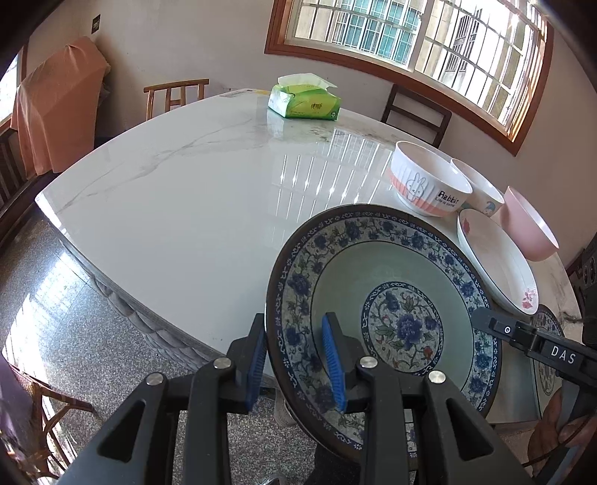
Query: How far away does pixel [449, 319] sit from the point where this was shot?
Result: 0.149 m
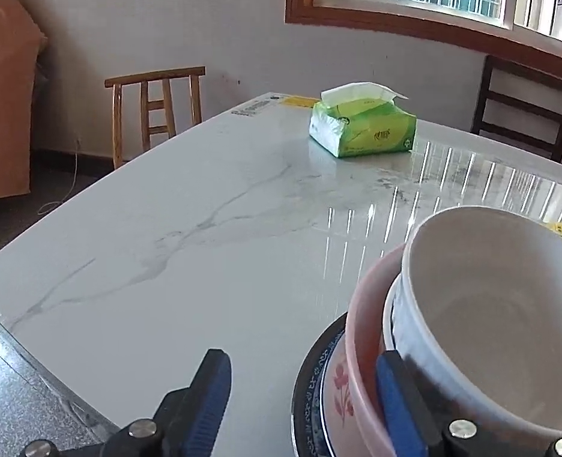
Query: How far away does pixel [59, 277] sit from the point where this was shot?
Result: 0.304 m
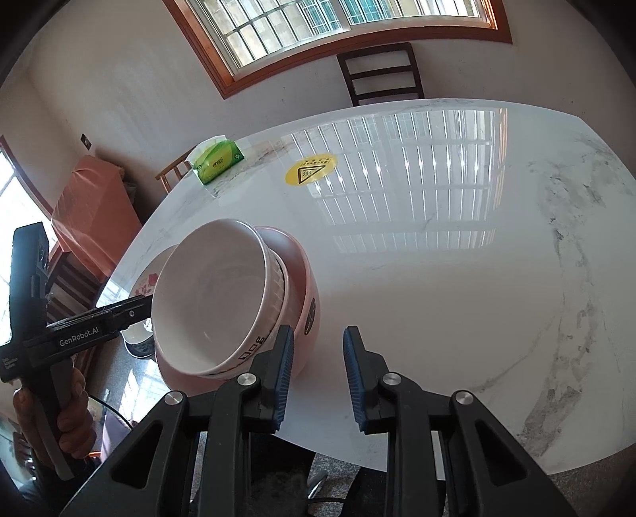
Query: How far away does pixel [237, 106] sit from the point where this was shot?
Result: 1.124 m
